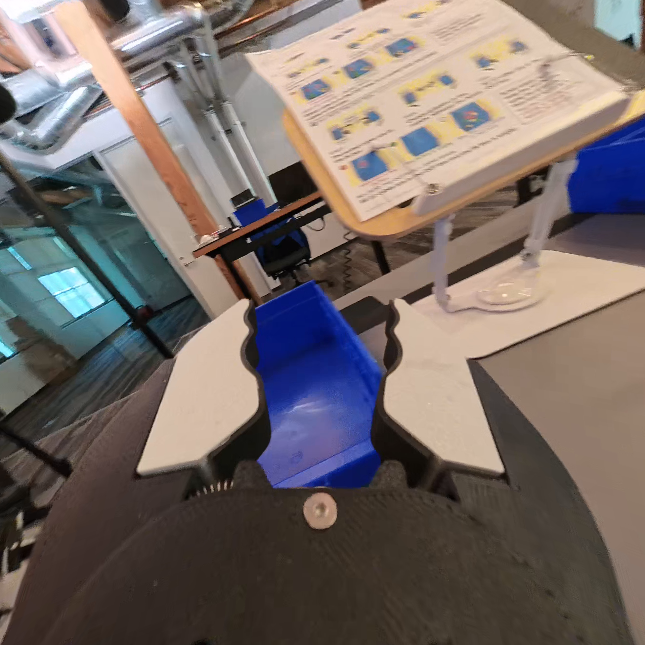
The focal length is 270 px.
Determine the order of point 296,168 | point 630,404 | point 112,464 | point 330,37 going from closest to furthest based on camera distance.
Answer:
point 112,464 < point 630,404 < point 330,37 < point 296,168

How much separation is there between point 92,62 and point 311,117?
2.768 meters

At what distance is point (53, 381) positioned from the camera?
4.646 m

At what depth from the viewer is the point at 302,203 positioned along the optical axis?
5.007ft

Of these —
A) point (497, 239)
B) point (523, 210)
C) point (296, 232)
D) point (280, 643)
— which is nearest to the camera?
point (280, 643)

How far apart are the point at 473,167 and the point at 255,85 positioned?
473.9 centimetres

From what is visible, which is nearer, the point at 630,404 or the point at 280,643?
the point at 280,643

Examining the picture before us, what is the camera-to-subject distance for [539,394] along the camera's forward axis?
23.0cm

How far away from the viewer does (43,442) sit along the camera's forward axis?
283.7cm

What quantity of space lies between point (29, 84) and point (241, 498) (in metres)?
3.788

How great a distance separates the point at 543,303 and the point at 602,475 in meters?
0.203

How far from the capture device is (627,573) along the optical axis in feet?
0.444

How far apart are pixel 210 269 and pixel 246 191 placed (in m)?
2.498

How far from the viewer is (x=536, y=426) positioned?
210 mm

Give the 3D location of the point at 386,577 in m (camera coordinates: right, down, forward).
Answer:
(0.010, 0.039, 0.041)

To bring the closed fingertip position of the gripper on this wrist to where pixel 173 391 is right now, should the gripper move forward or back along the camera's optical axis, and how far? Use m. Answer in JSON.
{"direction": "back", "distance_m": 0.066}

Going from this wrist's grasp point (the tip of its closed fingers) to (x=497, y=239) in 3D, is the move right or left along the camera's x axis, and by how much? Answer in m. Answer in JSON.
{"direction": "right", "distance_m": 0.331}

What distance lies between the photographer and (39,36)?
2143mm

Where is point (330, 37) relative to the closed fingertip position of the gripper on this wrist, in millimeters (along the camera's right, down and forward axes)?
(12, -420, 266)

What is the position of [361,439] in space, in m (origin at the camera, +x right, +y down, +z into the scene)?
(0.038, 0.115, 0.265)

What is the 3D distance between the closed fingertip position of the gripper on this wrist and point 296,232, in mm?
3025

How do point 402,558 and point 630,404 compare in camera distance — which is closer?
point 402,558

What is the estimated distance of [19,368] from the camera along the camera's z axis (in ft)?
14.087

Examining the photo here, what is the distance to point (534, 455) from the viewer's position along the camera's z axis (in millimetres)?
62

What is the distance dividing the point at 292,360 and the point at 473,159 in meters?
0.352

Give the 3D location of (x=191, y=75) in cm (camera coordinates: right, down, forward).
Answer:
(-132.1, -248.7, 272.4)

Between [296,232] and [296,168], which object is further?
[296,232]
